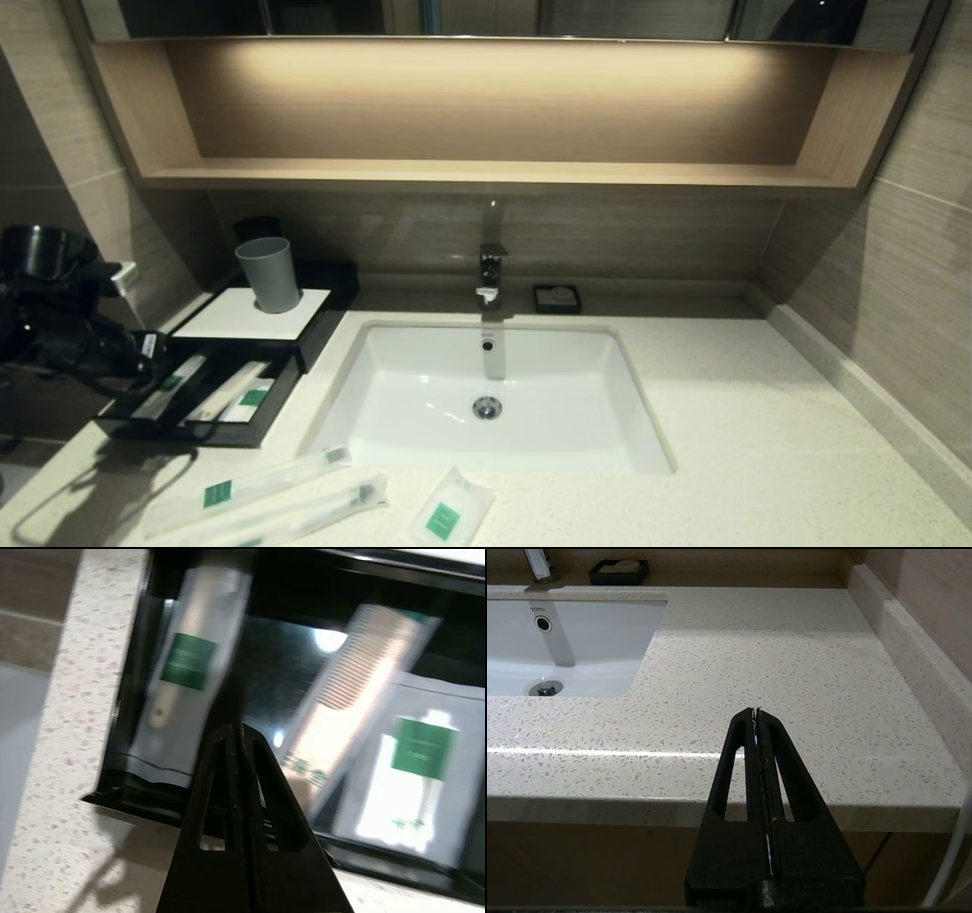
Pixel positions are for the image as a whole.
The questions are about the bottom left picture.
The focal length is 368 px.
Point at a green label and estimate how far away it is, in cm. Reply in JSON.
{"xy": [424, 773], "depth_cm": 19.8}
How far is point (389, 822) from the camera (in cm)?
20.0
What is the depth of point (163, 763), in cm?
21.6
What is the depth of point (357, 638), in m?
0.202
